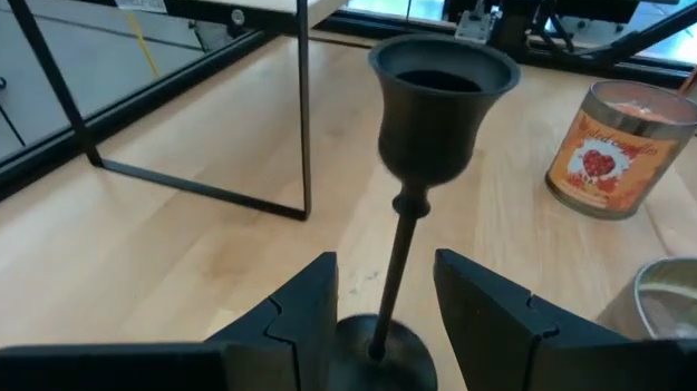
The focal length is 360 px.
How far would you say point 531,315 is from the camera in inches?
2.56

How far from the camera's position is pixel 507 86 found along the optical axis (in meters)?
0.07

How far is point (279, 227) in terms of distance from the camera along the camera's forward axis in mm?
270

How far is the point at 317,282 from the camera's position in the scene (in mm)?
82

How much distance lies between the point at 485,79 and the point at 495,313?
53 millimetres

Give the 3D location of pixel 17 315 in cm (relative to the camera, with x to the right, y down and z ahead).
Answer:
(-19.1, 6.9, 20.6)

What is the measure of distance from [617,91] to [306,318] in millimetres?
353

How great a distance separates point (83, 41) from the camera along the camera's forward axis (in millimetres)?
2827

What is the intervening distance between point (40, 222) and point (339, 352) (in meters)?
0.24

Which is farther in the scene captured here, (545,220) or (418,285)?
(545,220)

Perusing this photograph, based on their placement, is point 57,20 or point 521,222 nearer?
point 521,222

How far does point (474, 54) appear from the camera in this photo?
0.09m

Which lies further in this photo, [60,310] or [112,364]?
[60,310]

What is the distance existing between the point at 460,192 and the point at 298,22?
0.20 meters

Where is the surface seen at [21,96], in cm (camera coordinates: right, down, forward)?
(-193.4, -58.8, 213.1)

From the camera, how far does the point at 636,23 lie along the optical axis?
0.78m

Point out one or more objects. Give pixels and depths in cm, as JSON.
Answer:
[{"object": "black candle stick holder", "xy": [419, 173], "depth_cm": 9.1}]

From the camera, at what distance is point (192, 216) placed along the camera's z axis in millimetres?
275
